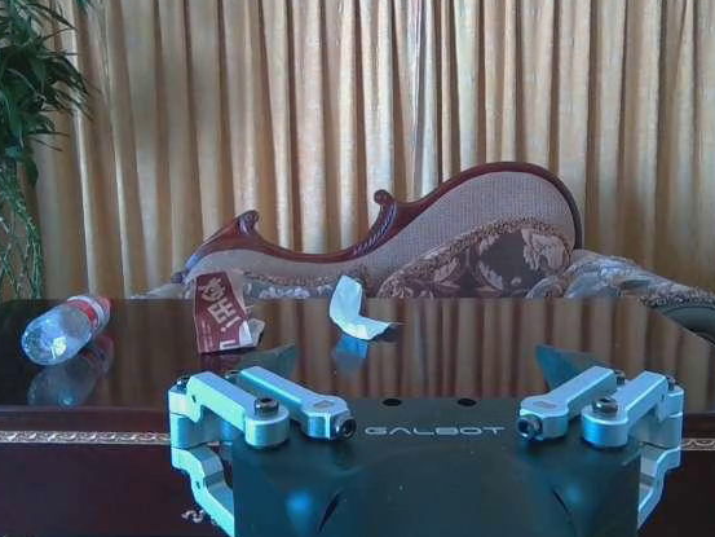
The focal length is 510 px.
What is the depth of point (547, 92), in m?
2.576
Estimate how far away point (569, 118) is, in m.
2.581
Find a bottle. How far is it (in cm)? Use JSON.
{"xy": [54, 337], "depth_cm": 61.8}
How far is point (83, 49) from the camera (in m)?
2.581
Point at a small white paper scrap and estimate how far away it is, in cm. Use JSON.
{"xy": [348, 298], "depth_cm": 76.6}
